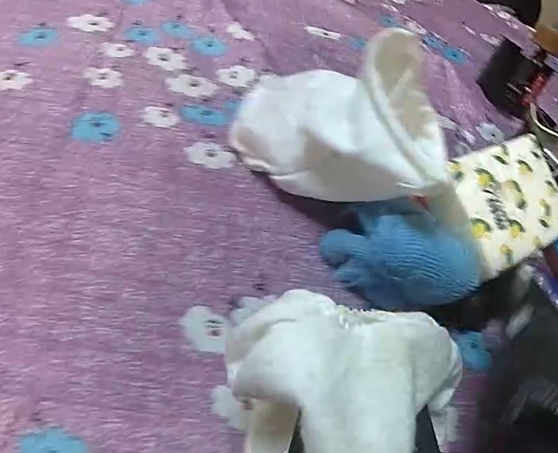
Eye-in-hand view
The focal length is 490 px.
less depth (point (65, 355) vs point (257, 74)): point (65, 355)
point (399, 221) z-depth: 178mm
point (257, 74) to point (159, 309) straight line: 167mm
